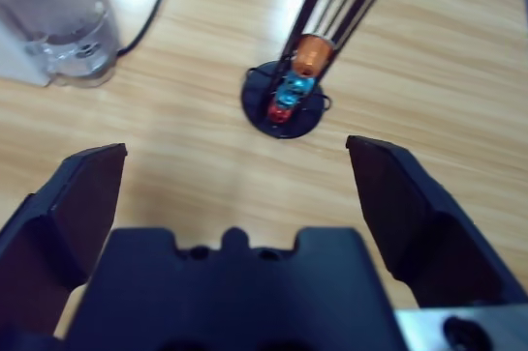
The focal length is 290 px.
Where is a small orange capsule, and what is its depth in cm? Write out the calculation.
Pixel: (315, 49)
Edge pixels: (298, 48), (325, 65)
Size in the image = √((325 − 298)² + (65 − 48)²) = 32 px
True size ≈ 2.7 cm
Distance = focal length × true size / size in the image = 290 × 2.7 / 32 = 24.5 cm
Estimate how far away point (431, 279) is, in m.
0.075
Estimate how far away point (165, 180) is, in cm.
33.0
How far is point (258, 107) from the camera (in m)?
0.363
